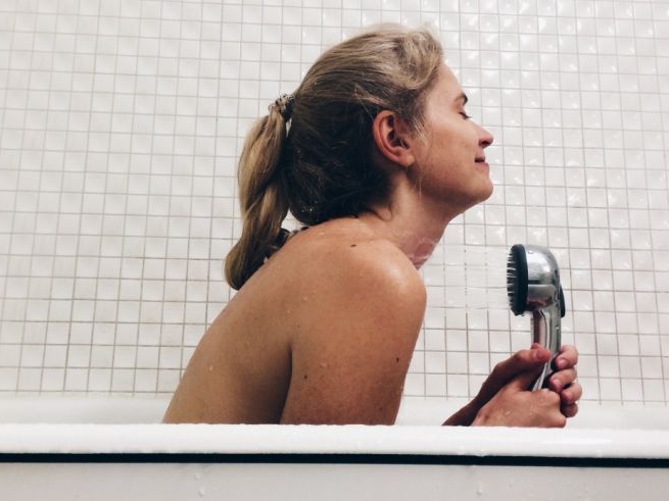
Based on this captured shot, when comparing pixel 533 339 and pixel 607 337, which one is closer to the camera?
pixel 533 339

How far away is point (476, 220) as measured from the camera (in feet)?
4.40

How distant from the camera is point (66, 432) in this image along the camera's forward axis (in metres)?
0.38

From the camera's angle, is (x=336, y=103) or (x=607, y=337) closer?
(x=336, y=103)

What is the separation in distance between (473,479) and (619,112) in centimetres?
132

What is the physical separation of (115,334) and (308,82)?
0.78 metres

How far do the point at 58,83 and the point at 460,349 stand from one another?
118 centimetres

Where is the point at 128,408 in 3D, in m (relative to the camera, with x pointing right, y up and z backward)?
(-0.43, -0.33, -1.14)

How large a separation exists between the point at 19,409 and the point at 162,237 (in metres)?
0.47

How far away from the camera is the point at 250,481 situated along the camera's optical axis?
14.8 inches

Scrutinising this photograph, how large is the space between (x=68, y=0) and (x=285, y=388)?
1304 millimetres

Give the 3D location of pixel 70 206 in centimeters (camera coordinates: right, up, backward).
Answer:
(-63, 10, -132)

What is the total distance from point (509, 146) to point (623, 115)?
1.03 ft

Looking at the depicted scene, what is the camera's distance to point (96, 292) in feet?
4.21

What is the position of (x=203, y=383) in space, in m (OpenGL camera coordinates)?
(-0.15, -0.16, -0.65)

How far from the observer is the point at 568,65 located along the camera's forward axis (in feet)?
4.73

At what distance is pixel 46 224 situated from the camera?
4.28 feet

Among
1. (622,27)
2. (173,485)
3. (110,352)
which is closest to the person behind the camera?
(173,485)

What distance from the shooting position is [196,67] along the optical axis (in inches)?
54.9

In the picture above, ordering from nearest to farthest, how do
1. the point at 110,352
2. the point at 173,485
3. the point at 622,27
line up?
1. the point at 173,485
2. the point at 110,352
3. the point at 622,27

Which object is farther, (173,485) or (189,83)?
(189,83)

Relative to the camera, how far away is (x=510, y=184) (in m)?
1.37

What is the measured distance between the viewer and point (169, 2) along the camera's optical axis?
1430 millimetres
